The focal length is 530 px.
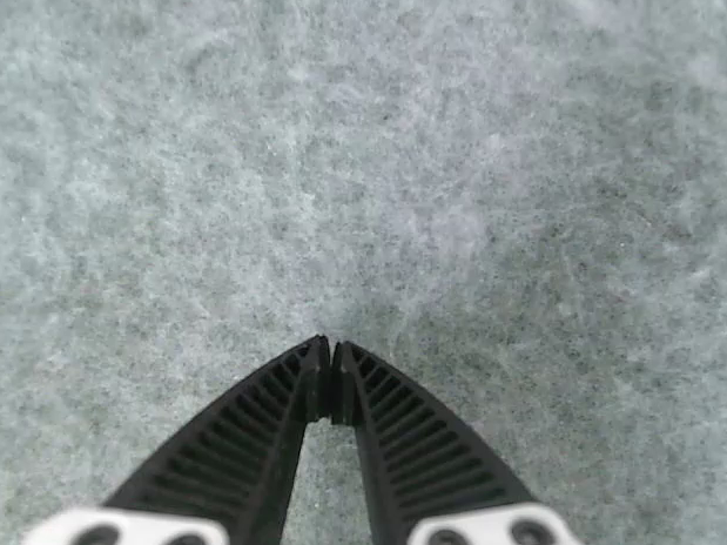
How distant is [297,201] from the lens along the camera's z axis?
6.64 inches

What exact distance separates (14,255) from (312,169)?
0.099 meters

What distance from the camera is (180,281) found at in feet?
0.554

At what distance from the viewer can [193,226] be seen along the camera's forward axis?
169 millimetres

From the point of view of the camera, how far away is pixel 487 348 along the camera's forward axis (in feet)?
0.542

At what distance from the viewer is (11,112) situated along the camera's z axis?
0.562 feet

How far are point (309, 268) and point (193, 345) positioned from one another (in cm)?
4.4

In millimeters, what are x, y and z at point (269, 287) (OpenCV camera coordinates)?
(-30, 5, 168)

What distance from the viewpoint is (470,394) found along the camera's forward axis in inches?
6.49

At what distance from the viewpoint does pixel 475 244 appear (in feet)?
0.546

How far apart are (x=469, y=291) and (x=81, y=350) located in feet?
0.404

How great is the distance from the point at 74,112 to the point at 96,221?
0.036 metres

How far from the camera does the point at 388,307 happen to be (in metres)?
0.167

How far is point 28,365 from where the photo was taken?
0.552 feet

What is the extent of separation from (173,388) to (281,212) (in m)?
0.065

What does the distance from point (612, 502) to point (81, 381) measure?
167 mm

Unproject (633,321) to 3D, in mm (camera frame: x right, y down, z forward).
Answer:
(82, 15, 165)

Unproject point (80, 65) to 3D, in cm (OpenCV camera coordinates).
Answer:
(-9.2, -6.7, 17.2)
